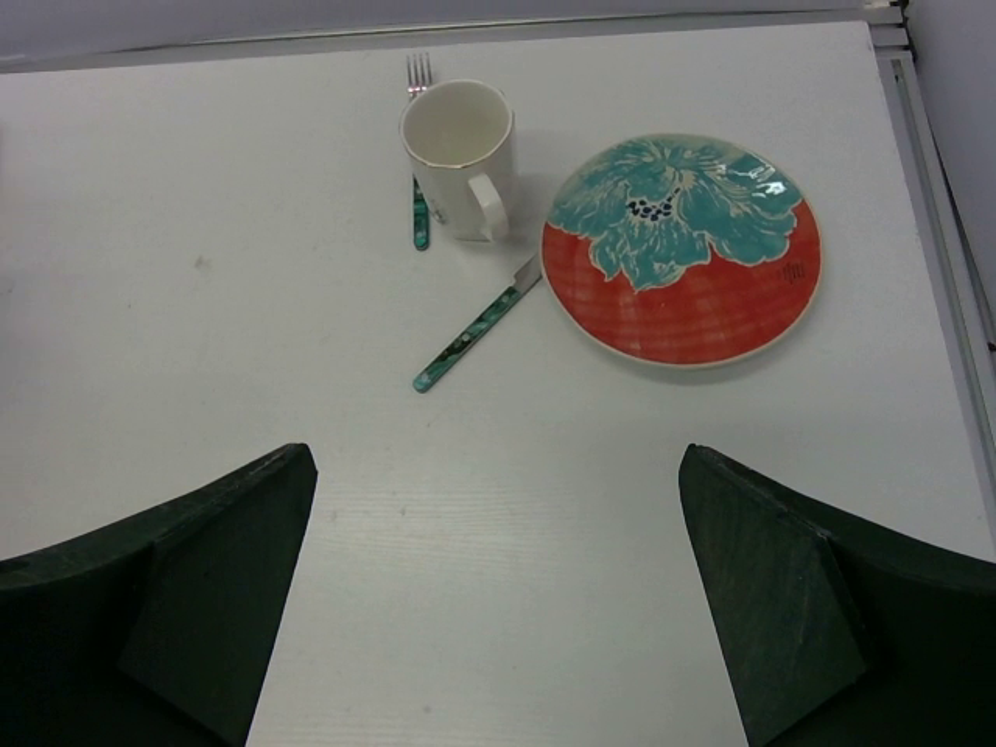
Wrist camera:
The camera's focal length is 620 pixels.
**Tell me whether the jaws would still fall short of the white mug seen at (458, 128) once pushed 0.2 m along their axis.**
yes

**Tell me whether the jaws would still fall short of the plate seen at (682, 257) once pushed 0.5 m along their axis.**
no

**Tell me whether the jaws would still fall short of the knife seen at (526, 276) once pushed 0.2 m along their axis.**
yes

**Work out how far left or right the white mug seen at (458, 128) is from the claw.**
Estimate: 2.9 cm to the left.

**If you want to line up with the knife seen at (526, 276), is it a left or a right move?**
The answer is right.

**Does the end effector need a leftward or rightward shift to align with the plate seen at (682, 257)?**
The answer is right.

